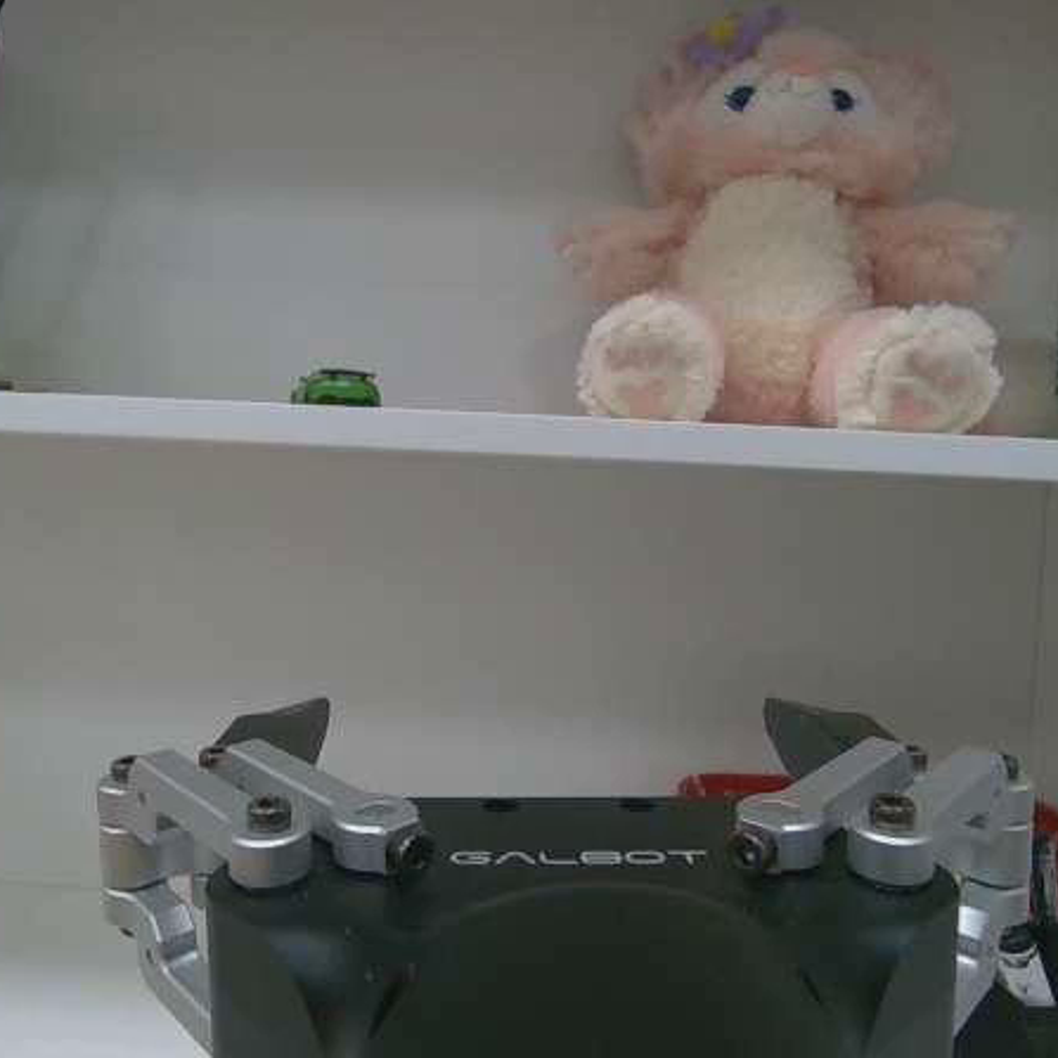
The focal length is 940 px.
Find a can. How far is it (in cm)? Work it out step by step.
Location: (332, 384)
Opposite edges: (297, 386), (375, 386)
Size in pixels = 375 - 297 = 78 px
Real size ≈ 4.1 cm
Distance = focal length × real size / size in pixels = 940 × 4.1 / 78 = 49.4 cm
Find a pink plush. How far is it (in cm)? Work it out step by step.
Location: (777, 289)
Opposite edges: (613, 211), (1012, 229)
Size in pixels = √((1012 - 613)² + (229 - 211)²) = 399 px
Real size ≈ 21.7 cm
Distance = focal length × real size / size in pixels = 940 × 21.7 / 399 = 51.1 cm
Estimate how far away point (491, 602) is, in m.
0.66
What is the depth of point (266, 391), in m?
0.66
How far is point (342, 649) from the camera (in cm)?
66.2
